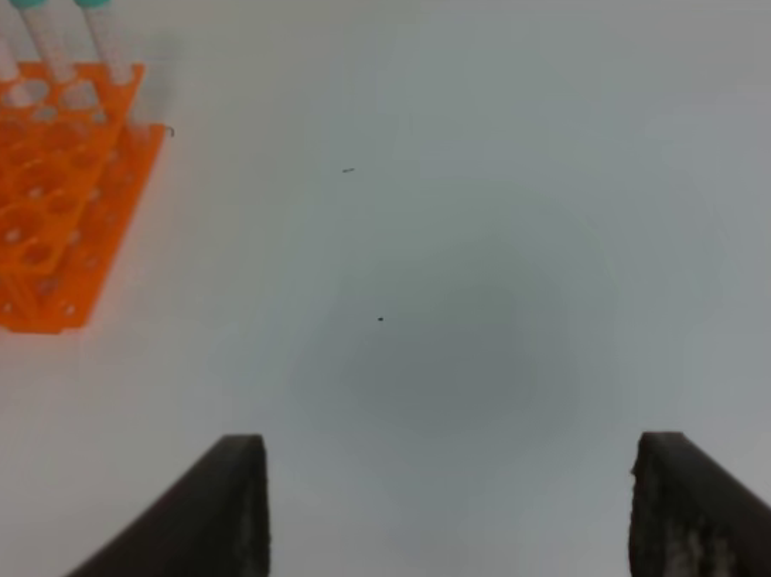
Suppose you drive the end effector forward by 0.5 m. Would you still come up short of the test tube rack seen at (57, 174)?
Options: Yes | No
No

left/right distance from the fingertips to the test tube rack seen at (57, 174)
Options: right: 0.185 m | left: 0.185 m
left: 0.185 m

